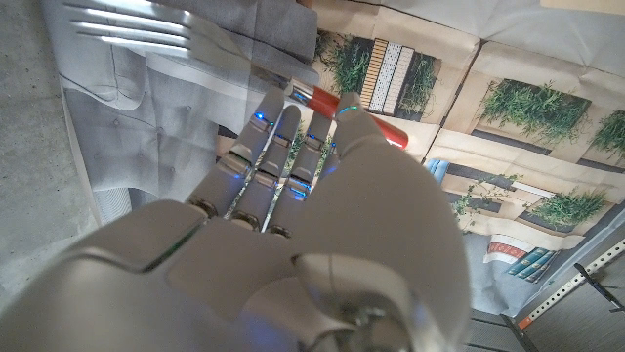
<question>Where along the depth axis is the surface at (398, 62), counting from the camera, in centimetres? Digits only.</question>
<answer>45.7</answer>
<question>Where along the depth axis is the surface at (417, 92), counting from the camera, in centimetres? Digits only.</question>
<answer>49.3</answer>
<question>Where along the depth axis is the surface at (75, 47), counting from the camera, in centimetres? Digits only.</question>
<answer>47.2</answer>
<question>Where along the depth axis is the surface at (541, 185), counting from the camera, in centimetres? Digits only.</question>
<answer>59.6</answer>
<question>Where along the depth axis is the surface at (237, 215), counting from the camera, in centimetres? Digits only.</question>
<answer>11.0</answer>
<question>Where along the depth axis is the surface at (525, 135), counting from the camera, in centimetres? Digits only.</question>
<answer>54.0</answer>
